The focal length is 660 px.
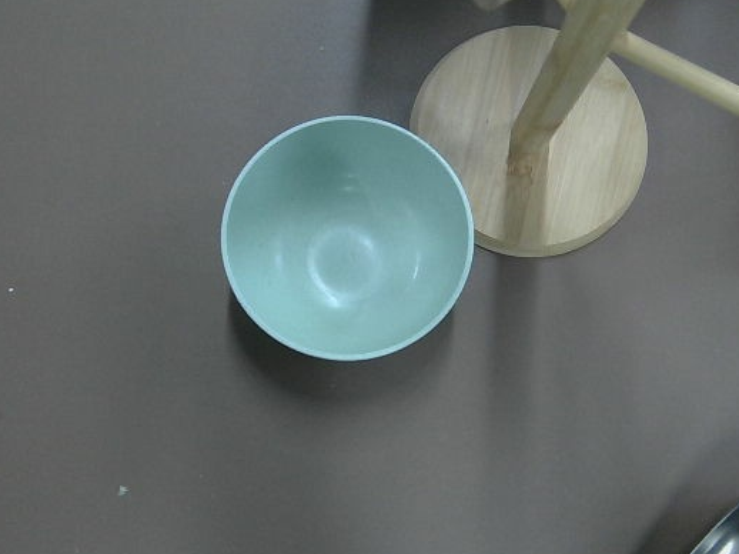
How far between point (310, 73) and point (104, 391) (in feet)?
0.767

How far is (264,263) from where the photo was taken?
37.7 cm

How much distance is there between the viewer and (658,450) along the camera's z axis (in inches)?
15.07

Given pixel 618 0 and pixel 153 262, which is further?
pixel 153 262

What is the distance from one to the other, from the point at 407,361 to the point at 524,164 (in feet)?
0.462

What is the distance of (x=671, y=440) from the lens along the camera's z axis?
1.260ft

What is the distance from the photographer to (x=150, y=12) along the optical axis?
439mm

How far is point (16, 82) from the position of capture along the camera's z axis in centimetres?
43.1

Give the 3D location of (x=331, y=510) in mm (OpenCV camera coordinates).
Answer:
(-22, 135, 378)

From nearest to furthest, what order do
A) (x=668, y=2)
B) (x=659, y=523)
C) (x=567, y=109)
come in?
(x=567, y=109)
(x=659, y=523)
(x=668, y=2)

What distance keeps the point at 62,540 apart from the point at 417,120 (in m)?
0.325

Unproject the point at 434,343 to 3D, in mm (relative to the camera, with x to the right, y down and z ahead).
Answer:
(39, 40, 396)

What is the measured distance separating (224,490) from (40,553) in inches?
4.26

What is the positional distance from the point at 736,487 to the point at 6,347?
17.37 inches

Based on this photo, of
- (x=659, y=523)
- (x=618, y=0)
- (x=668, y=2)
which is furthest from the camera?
(x=668, y=2)

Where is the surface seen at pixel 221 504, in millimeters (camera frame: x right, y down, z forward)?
(-85, 131, 380)

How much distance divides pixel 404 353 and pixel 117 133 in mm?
226

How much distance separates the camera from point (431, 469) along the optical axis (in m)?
0.382

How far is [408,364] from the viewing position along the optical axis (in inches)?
15.50

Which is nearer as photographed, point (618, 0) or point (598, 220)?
point (618, 0)

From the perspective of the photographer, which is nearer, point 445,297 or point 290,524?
point 445,297

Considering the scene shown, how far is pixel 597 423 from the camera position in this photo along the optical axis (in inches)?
15.21

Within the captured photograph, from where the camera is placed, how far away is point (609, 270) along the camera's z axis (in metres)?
0.404
